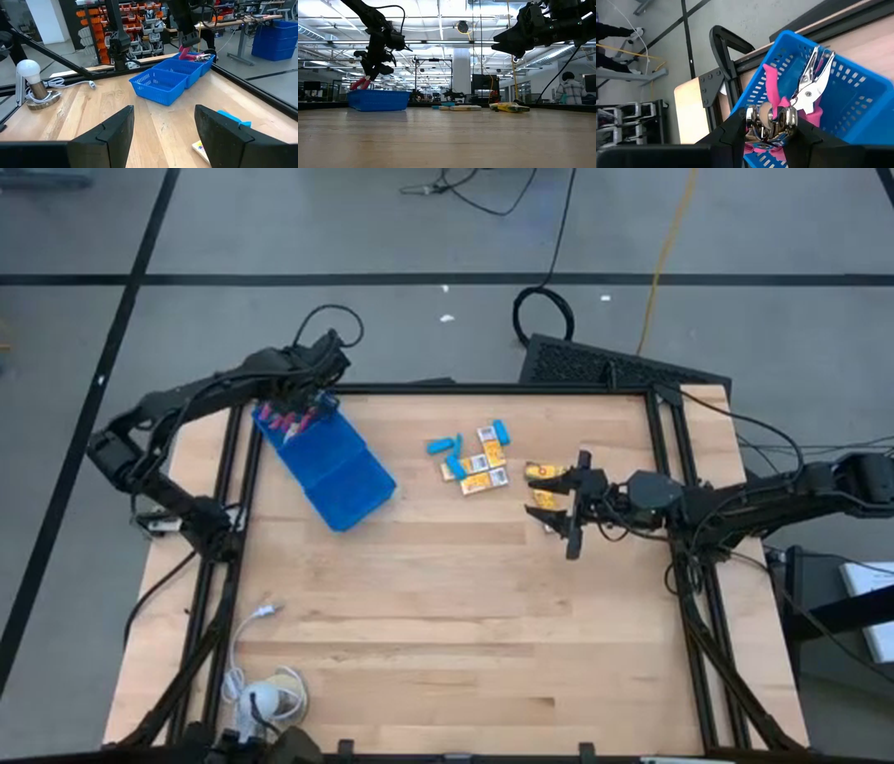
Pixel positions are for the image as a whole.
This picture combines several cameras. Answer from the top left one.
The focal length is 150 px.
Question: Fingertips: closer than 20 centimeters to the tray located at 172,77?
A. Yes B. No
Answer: B

